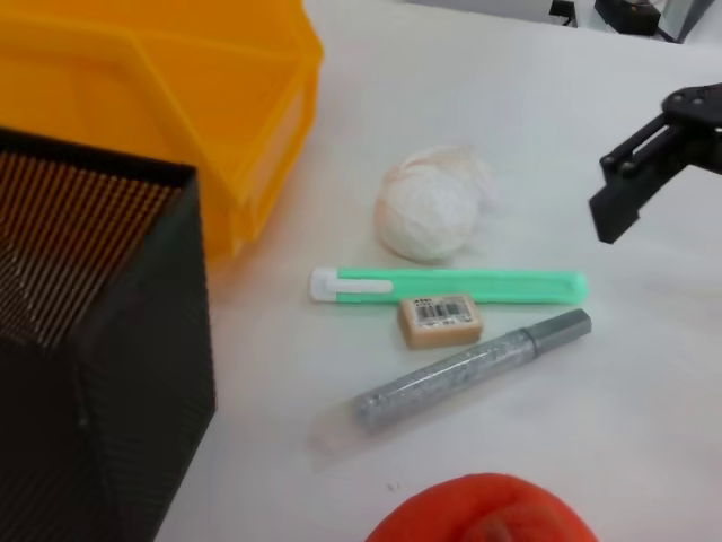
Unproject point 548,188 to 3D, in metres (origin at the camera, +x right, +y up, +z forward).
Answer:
(0.111, 0.049, 0.392)

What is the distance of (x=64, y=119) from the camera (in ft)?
0.848

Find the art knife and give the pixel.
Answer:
(449,283)

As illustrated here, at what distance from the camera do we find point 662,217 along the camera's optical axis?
37.9cm

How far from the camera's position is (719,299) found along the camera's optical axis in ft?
1.091

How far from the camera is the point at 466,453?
10.24 inches

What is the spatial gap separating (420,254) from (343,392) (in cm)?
8.4

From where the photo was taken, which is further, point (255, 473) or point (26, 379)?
point (255, 473)

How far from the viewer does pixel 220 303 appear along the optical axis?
31.0cm

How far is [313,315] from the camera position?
307 millimetres

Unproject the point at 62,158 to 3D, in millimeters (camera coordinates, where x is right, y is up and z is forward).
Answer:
(-85, 34, 203)

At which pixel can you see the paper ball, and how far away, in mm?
(431, 208), 313 mm

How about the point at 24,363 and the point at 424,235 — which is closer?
the point at 24,363

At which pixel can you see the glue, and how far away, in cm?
(461,372), 27.6 cm

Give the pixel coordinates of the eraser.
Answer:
[440,322]

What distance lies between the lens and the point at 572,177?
0.402 meters

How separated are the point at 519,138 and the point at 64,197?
29.6cm

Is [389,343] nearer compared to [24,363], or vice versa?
[24,363]

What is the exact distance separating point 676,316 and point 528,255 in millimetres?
73

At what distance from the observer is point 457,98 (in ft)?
1.520

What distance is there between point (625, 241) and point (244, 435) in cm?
22.3
